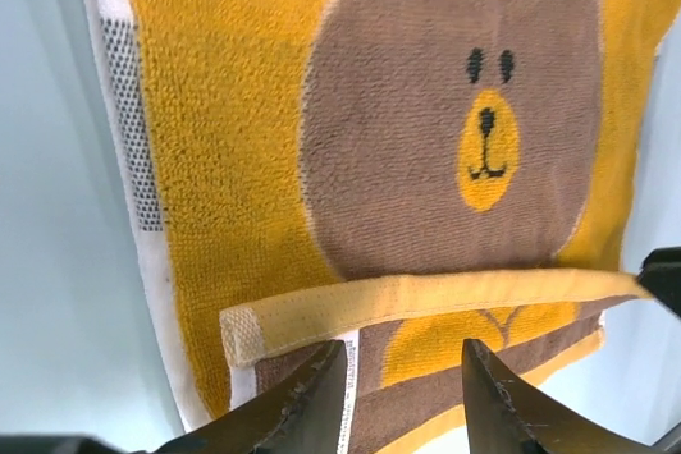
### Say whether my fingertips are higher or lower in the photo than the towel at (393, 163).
Lower.

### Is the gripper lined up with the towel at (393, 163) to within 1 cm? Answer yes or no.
No.

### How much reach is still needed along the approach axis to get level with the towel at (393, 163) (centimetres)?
5.6 cm.

